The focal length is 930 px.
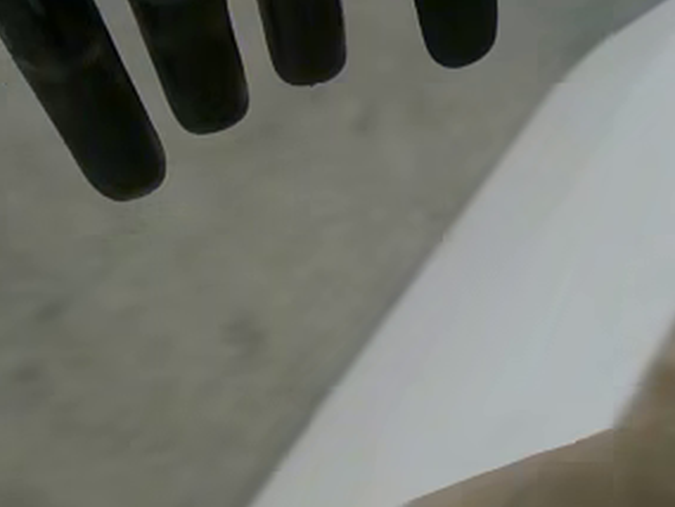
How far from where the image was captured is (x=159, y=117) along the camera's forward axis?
0.646 m

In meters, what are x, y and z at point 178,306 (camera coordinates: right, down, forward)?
(-0.099, 0.035, 0.612)

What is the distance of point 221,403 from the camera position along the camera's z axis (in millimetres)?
604

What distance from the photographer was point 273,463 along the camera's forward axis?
1.992 feet

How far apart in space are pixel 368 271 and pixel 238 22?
7.90 inches

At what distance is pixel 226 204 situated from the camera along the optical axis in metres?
0.652

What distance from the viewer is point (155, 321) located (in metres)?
0.600

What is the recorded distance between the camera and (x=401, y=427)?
1.599ft

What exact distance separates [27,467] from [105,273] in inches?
4.98

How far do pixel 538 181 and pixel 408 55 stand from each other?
0.192 metres

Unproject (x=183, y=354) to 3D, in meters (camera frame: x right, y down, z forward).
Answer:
(-0.096, 0.065, 0.603)

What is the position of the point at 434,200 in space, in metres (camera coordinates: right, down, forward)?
(0.078, -0.042, 0.746)

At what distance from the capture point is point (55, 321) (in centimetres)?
57.1

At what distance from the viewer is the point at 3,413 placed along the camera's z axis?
539 mm

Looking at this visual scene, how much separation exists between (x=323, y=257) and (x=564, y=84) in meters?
0.309

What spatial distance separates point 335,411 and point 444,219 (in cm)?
20.7

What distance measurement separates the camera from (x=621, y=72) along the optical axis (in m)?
0.708
